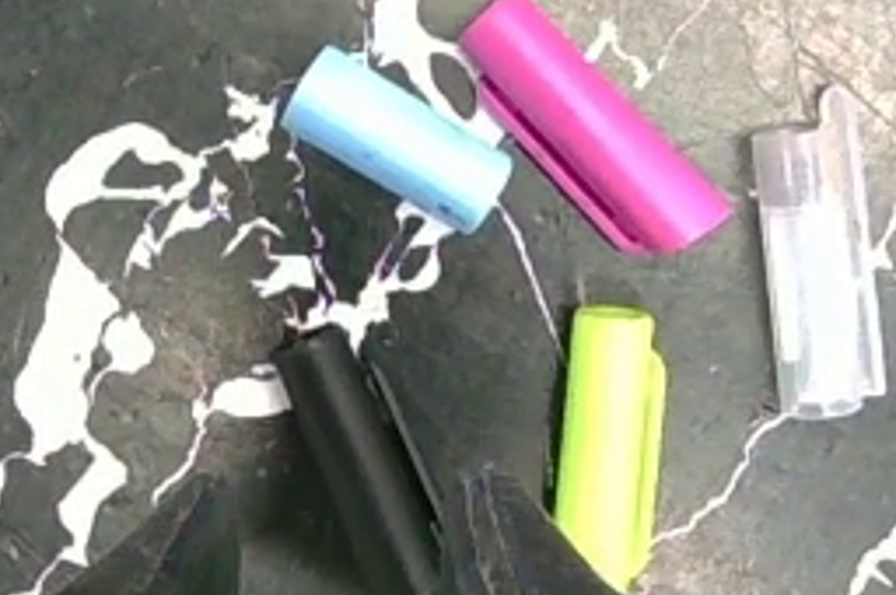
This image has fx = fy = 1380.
If the arm adds an item to the right end of the row formed by the blue cap at <351, 113> and the pink clip, which one does it go next to, the pink clip or the blue cap at <351, 113>?
=> the pink clip
Between the blue cap at <351, 113> and the pink clip, which would max() with key set to pixel x return, the pink clip or the blue cap at <351, 113>?
=> the pink clip
